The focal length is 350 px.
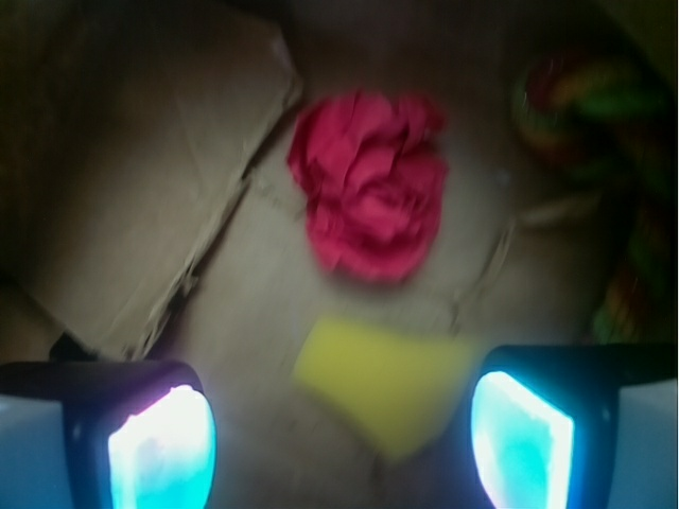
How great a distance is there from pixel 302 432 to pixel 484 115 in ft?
0.480

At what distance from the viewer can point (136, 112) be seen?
5.91 inches

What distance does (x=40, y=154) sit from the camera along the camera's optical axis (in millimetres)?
152

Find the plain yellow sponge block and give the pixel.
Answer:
[384, 380]

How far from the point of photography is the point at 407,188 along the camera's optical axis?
10.7 centimetres

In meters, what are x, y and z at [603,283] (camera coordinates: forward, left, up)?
(0.127, -0.107, -0.009)

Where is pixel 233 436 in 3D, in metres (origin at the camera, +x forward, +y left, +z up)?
(0.146, 0.038, -0.075)

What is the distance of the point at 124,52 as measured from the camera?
0.149 m

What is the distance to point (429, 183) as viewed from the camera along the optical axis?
0.368ft

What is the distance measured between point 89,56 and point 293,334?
0.511 ft

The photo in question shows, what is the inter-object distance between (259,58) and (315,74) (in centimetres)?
2.5

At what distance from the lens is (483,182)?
134mm

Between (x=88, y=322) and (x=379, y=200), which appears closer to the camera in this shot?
(x=379, y=200)

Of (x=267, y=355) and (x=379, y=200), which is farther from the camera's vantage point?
(x=267, y=355)

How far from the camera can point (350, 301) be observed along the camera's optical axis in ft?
0.464

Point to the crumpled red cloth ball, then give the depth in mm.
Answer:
[370, 195], 104 mm

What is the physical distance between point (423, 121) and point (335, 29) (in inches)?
2.50

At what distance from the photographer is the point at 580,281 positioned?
0.128 m
